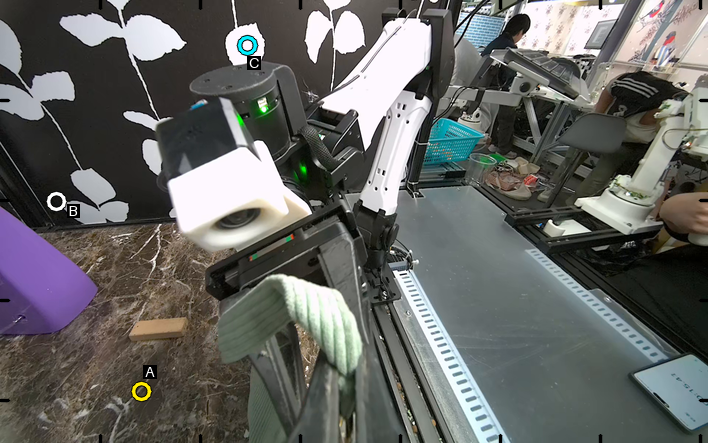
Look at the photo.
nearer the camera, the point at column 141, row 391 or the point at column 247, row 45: The point at column 141, row 391.
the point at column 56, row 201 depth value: 62 centimetres.
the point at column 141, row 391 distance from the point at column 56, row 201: 59 centimetres.
